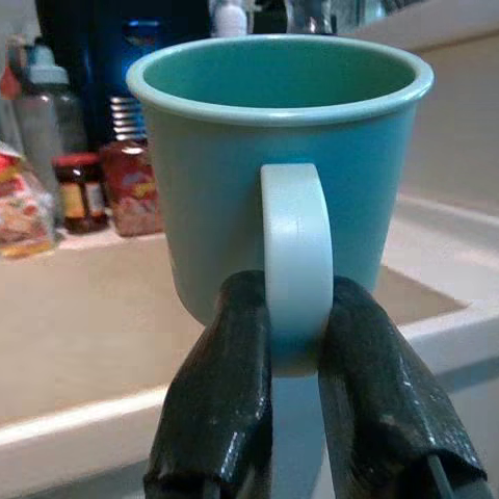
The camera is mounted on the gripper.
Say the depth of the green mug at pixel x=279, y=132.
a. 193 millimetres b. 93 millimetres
b
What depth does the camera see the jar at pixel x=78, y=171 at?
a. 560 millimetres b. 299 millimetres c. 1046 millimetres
a
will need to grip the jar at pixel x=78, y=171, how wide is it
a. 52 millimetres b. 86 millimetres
a
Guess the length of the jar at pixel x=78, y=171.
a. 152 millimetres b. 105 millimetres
b
